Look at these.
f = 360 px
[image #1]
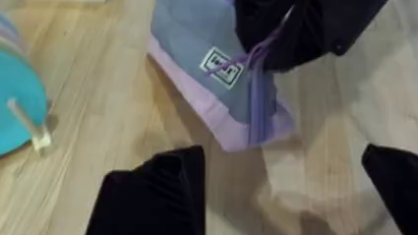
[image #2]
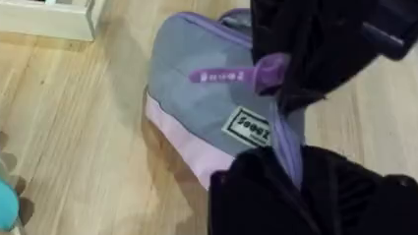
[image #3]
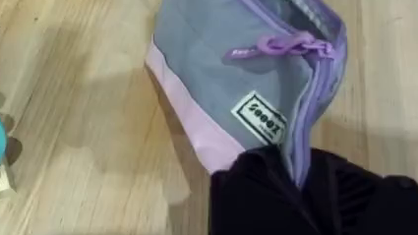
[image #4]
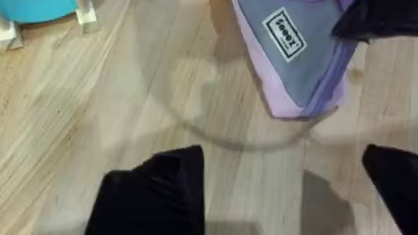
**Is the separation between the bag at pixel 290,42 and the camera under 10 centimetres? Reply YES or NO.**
NO.

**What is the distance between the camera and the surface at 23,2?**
30 centimetres.

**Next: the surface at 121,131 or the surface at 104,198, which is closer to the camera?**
The surface at 104,198.

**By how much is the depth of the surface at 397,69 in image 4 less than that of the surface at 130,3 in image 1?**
14 centimetres.

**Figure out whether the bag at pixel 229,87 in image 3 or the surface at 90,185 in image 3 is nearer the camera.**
The bag at pixel 229,87 in image 3.

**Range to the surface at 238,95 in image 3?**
21 centimetres.

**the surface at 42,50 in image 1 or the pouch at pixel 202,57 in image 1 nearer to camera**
The pouch at pixel 202,57 in image 1.

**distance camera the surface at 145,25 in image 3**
36 centimetres.

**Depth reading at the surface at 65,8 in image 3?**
35 centimetres.

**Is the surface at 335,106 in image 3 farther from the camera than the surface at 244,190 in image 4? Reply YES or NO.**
YES.

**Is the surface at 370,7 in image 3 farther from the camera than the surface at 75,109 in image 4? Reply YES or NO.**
YES.

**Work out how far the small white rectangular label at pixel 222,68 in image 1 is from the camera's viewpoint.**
28 centimetres.

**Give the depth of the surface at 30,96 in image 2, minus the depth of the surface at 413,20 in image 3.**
-6 centimetres.

